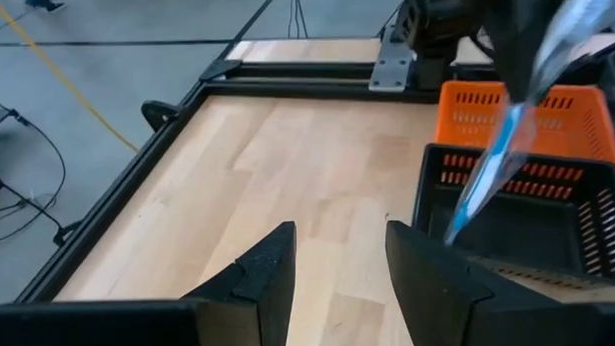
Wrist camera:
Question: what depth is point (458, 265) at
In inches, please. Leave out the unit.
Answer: 2.8

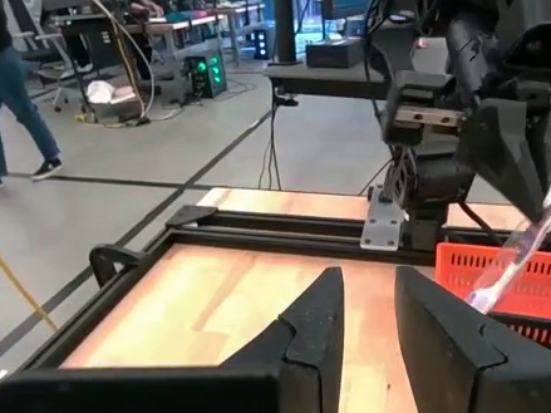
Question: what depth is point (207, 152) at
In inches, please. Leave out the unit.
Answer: 132.9

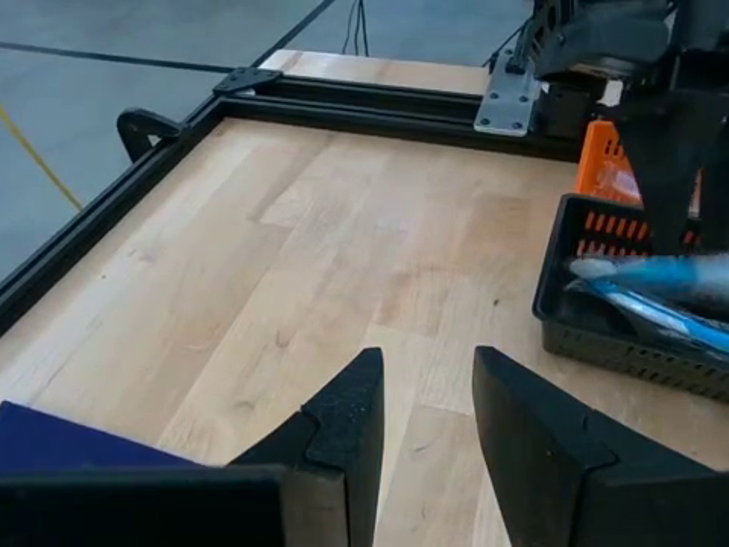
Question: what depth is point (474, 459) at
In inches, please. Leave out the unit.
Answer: 10.7

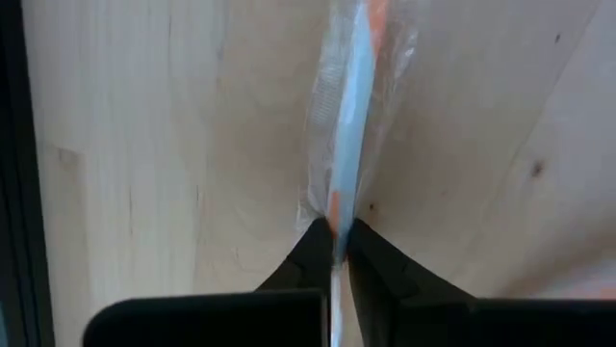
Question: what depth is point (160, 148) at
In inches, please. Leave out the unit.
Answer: 3.7

